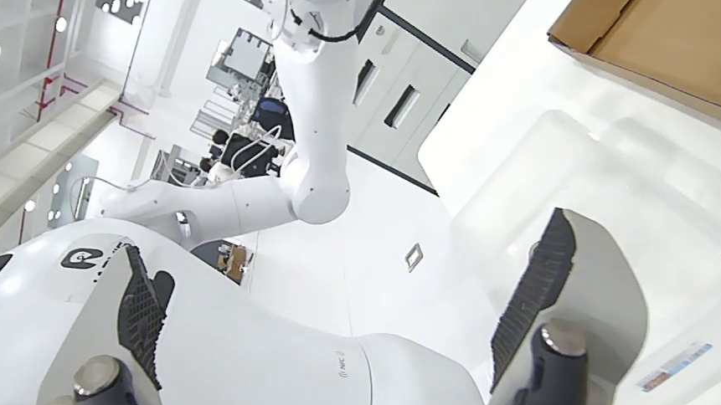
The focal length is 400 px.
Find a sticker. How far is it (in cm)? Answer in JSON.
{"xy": [682, 360], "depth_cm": 33.2}
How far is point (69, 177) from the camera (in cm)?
525.9
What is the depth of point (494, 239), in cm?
61.4
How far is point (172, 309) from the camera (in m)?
0.414
